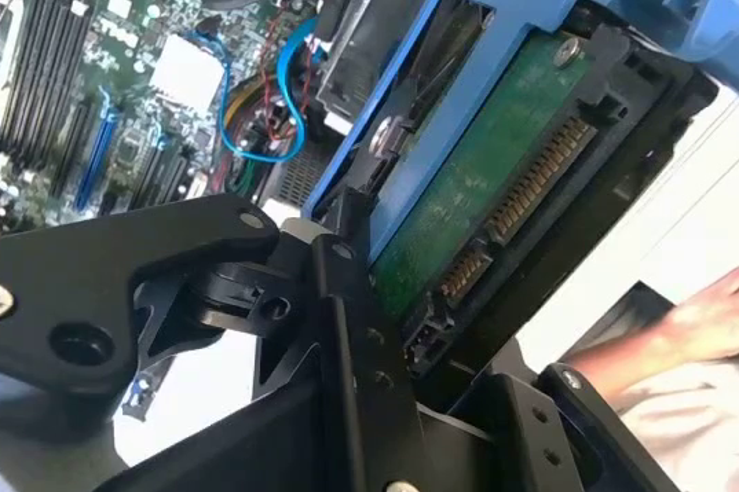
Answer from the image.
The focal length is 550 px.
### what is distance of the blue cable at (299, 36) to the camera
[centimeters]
30.7 centimetres

